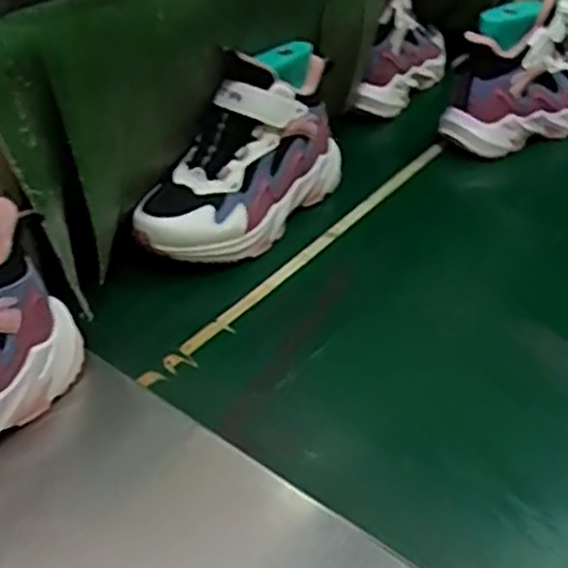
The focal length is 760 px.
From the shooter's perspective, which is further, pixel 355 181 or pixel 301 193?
pixel 355 181

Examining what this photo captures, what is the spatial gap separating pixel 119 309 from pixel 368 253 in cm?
24.1

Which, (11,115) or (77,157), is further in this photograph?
(77,157)

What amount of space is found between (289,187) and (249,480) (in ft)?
1.029

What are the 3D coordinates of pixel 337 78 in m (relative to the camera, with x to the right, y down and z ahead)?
(0.052, -0.200, 0.746)

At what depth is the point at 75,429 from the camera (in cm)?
49.9

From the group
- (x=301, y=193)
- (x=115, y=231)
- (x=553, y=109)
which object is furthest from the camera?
(x=553, y=109)

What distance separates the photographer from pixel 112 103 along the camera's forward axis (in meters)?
0.548

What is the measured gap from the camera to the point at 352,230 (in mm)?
699

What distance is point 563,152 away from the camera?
83.1cm

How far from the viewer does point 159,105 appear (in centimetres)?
59.3

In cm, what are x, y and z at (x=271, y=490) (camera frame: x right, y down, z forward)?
(-0.7, 11.8, 43.0)

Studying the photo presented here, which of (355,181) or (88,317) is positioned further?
(355,181)

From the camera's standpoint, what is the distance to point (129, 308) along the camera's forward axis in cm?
58.5

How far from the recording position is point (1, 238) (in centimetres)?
44.5

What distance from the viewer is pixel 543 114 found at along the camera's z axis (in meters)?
0.807

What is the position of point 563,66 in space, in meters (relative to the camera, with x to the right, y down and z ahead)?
(0.295, -0.229, 0.806)

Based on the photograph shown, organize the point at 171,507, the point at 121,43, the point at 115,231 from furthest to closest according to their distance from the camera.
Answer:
the point at 115,231 > the point at 121,43 > the point at 171,507

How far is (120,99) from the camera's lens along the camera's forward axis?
55.3 centimetres

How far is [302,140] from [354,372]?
0.705 feet

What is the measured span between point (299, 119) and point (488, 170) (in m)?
0.247

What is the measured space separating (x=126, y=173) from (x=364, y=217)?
9.01 inches

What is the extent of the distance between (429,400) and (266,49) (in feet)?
1.104
